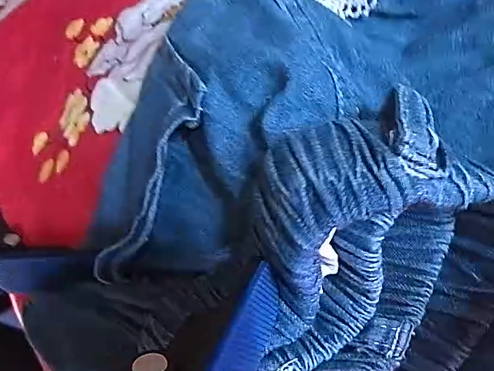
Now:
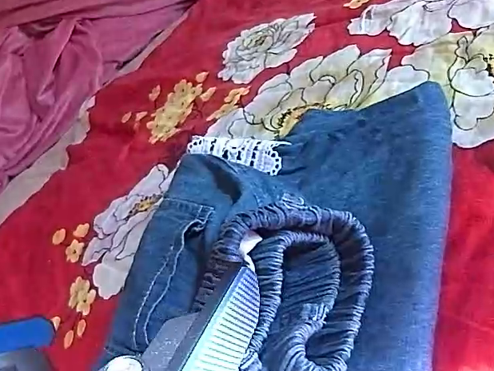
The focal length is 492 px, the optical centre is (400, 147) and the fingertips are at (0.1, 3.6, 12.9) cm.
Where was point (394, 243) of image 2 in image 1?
out of view
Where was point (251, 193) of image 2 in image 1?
[311, 64]
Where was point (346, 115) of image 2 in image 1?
out of view
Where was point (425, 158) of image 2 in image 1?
out of view
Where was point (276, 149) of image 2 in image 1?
out of view
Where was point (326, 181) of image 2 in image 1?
[456, 64]
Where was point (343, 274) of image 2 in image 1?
[454, 264]
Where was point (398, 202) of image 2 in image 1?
out of view
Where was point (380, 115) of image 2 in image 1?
out of view
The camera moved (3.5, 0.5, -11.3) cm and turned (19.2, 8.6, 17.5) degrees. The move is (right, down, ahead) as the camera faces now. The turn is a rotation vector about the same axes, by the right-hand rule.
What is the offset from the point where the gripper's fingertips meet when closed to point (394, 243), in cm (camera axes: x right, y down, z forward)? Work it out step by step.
Match in image 1: out of view, so can't triangulate
Estimated depth ≈ 22.8 cm
Right of the camera = (x − centre x) × depth ÷ focal length = (394 − 400) × 22.8 ÷ 492 = -0.3 cm
Down from the camera = (y − centre y) × depth ÷ focal length = (243 − 147) × 22.8 ÷ 492 = 4.4 cm
From the fingertips = (right, down, depth) − fingertips = (-0.3, 4.4, 22.8) − (0.1, 3.6, 12.9) = (-0.4, 0.8, 9.9) cm
Between the fingers? no
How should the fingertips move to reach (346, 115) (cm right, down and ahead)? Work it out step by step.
Match in image 1: out of view, so can't triangulate
Estimated depth ≈ 29.9 cm
Right of the camera = (x − centre x) × depth ÷ focal length = (346 − 400) × 29.9 ÷ 492 = -3.3 cm
Down from the camera = (y − centre y) × depth ÷ focal length = (115 − 147) × 29.9 ÷ 492 = -1.9 cm
From the fingertips = (right, down, depth) − fingertips = (-3.3, -1.9, 29.9) − (0.1, 3.6, 12.9) = (-3.4, -5.5, 17.0) cm
Between the fingers? no
